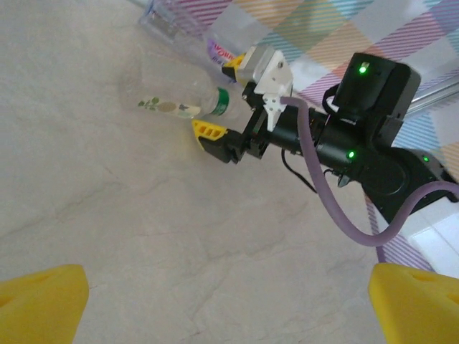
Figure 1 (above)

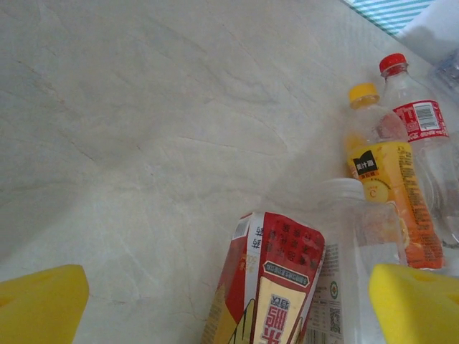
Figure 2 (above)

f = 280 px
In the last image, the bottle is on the right.
